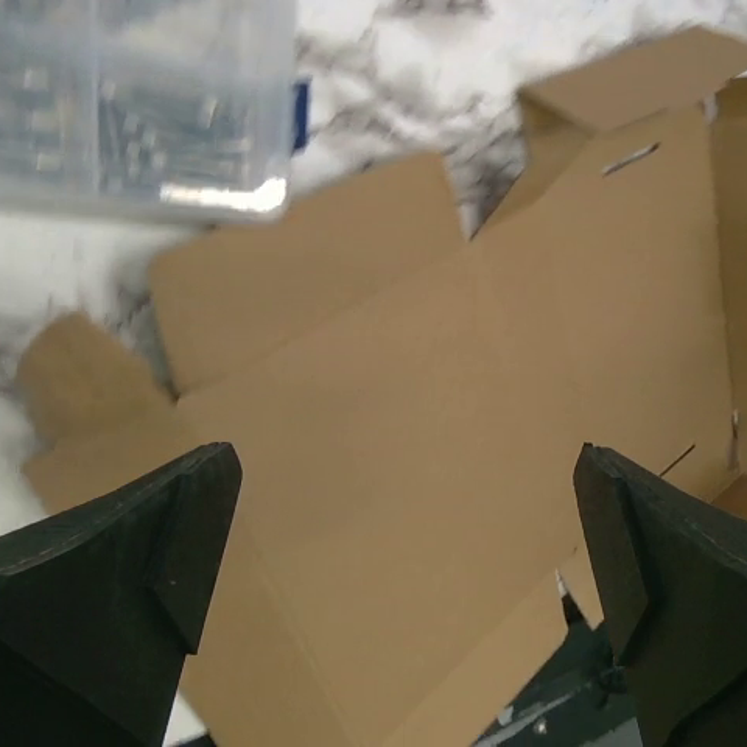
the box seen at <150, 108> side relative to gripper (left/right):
left
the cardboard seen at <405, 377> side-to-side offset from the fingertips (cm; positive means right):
-0.8
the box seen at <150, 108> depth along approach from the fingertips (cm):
15.3
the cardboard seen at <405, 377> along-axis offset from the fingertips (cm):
13.2
